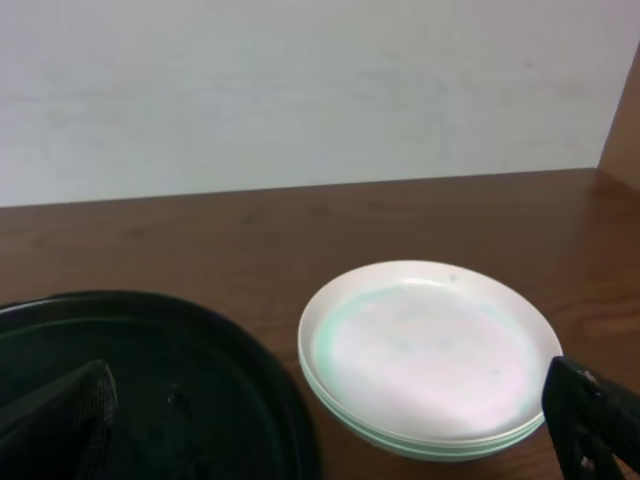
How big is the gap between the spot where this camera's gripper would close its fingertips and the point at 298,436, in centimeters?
18.7

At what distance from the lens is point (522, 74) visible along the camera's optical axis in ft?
1.898

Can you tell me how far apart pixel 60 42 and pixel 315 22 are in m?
0.292

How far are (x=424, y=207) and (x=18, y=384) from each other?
0.451 metres

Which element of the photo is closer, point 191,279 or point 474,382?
point 474,382

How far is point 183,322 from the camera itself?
14.10 inches

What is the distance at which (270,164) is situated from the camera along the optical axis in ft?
1.946

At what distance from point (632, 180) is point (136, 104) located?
67.4 centimetres

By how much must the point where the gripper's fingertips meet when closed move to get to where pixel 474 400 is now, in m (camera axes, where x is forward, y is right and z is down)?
(0.193, 0.103, 0.073)

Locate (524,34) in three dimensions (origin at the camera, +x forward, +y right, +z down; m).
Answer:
(0.553, 0.264, -0.266)

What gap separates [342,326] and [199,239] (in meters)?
0.221

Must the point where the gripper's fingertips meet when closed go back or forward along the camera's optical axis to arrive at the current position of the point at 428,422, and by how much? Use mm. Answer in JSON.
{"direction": "forward", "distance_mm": 181}

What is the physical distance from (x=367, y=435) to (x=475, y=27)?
504 mm

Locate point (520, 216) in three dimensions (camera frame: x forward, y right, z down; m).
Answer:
(0.526, 0.245, -0.028)

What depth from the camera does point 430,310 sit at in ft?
1.195

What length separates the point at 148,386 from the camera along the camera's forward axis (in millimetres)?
309

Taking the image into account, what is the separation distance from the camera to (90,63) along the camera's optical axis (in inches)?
19.77

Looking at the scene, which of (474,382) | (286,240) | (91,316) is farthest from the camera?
(286,240)

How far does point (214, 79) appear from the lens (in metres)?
0.530

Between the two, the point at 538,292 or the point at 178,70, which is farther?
the point at 178,70

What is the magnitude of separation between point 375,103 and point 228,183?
0.741ft

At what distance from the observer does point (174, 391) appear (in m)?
0.303

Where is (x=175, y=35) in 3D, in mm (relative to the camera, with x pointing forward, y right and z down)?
(500, -168, -238)

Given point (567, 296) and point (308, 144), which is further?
point (308, 144)

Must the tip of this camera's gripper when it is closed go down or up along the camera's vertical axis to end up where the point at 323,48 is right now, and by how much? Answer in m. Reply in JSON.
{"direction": "up", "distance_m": 0.270}

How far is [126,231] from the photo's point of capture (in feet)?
1.676

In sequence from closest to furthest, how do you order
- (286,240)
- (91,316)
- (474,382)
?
(474,382) → (91,316) → (286,240)
